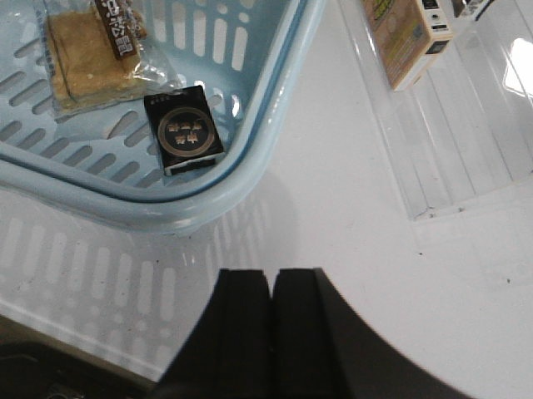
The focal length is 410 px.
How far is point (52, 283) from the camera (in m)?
0.339
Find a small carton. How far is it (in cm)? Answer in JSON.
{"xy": [408, 37], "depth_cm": 40.2}
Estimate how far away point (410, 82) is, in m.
0.437
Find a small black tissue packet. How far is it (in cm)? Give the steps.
Location: (184, 130)
Opposite edges: (173, 93), (195, 166)
Apparent span = sqrt((195 - 173)**2 + (166 - 93)**2) = 76 px
Physical span ~ 7.3 cm
Depth = focal length * physical span / apparent span = 410 * 7.3 / 76 = 39.4 cm
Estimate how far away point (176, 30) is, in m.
0.380
